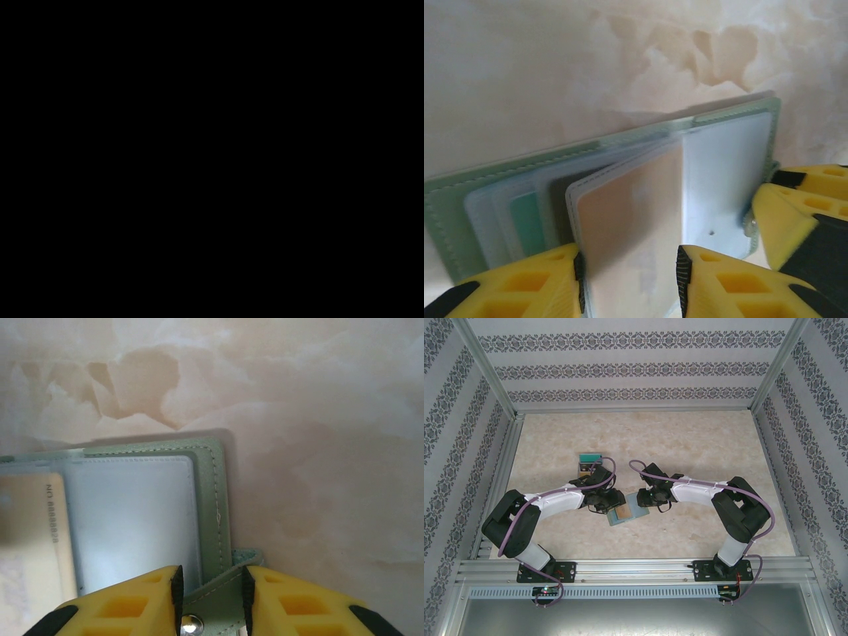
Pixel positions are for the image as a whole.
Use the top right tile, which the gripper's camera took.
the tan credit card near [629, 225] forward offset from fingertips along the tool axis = 11 mm
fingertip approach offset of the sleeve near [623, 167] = 17 mm
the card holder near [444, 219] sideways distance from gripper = 60 mm left
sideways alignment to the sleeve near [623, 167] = 4 mm left
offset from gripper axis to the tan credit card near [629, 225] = 2 mm left, 5 mm up
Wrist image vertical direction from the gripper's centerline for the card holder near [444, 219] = up
